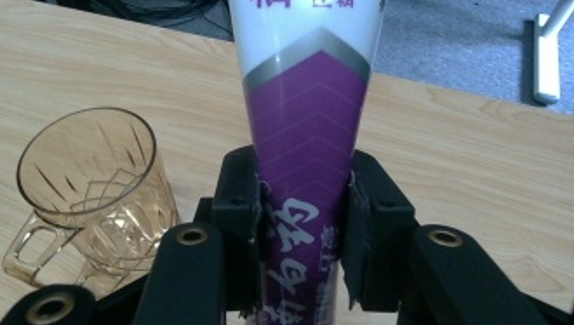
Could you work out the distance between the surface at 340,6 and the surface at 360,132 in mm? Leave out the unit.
296
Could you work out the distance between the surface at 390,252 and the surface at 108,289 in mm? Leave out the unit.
235
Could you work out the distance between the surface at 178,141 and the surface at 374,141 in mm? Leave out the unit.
181
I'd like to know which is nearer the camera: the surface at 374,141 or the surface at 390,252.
surface at 390,252
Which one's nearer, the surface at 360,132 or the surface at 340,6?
surface at 340,6
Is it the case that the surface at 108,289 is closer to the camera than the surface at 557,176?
yep
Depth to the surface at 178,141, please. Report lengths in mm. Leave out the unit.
345
